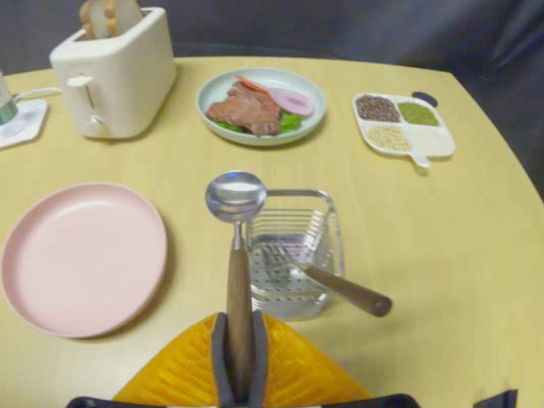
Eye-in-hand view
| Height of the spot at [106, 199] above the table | 1.9 centimeters |
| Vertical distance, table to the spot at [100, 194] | 2.4 centimeters |
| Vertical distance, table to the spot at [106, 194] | 2.5 centimeters |
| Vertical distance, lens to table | 33.7 centimeters |
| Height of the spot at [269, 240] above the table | 2.1 centimeters |
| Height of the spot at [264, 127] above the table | 4.6 centimeters |
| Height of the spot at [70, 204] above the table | 2.0 centimeters |
